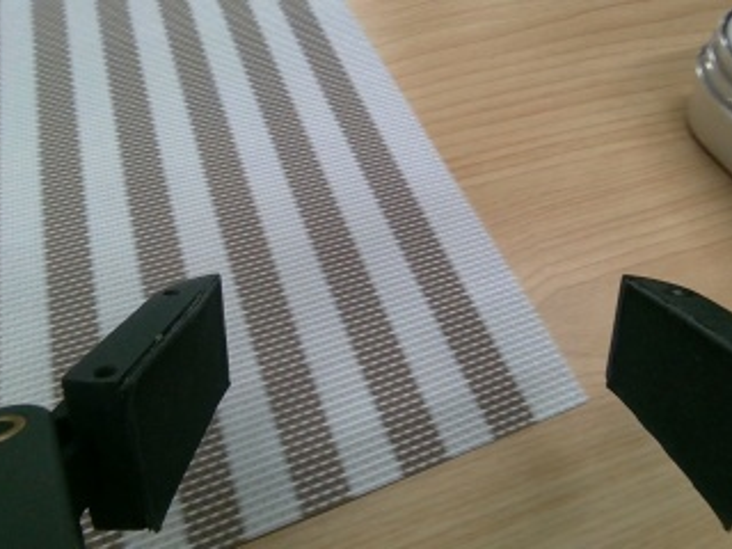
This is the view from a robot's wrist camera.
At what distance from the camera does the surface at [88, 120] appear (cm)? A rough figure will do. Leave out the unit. 16
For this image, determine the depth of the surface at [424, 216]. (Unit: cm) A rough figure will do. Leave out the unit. 14
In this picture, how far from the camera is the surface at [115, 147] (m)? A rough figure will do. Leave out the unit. 0.15
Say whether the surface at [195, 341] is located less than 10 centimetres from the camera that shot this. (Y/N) Y.
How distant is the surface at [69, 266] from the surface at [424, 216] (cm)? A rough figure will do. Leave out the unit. 10
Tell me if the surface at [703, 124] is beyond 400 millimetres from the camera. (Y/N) N.
